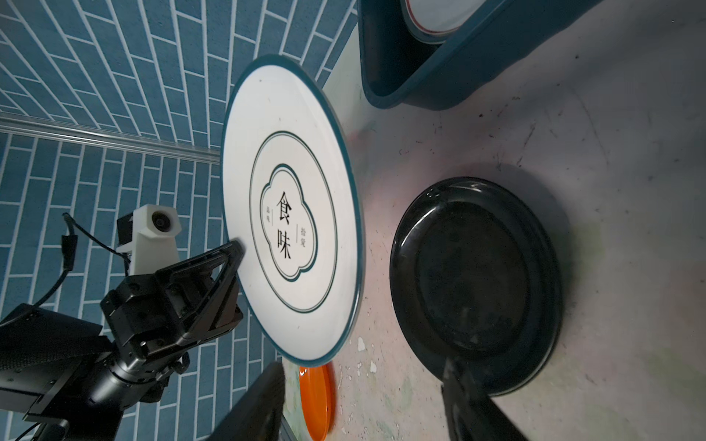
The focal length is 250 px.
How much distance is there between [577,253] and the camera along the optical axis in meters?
0.14

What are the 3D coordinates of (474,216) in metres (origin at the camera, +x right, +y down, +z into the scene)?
(0.087, -0.010, 0.187)

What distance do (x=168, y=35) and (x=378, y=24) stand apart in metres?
0.42

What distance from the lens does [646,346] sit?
0.383 ft

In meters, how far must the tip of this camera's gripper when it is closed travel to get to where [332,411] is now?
0.38

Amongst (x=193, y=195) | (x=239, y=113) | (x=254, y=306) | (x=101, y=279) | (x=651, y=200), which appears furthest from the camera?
(x=193, y=195)

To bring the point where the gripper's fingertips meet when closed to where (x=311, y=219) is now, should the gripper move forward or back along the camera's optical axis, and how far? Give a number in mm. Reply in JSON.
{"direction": "forward", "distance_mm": 49}

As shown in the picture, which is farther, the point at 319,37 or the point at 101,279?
the point at 101,279

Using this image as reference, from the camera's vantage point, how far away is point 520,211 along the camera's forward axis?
154mm

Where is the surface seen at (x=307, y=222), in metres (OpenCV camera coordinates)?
(-0.030, -0.004, 0.148)

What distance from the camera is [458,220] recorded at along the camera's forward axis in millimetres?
200

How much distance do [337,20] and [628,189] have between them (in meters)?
0.46

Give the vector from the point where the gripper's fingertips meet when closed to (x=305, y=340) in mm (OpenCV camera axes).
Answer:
(-33, 16, 67)

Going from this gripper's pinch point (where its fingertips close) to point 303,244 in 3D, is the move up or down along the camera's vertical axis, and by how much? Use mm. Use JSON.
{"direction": "up", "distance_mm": 42}

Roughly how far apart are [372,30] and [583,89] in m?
0.17

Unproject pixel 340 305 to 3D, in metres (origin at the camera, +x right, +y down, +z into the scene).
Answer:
(-0.009, 0.036, 0.128)

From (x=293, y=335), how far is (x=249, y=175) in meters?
0.12

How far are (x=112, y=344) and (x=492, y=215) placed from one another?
1.059ft

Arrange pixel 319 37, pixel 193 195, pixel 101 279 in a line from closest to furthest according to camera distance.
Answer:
pixel 319 37, pixel 101 279, pixel 193 195

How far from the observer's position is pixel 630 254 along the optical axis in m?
0.12

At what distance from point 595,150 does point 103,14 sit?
641 mm

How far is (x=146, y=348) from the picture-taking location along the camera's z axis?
19.2 centimetres

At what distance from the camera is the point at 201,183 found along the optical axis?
766mm

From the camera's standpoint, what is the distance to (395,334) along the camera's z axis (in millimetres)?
278

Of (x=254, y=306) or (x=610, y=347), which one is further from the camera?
(x=254, y=306)

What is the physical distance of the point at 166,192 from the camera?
718 mm

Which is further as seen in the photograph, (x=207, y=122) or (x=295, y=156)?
(x=207, y=122)
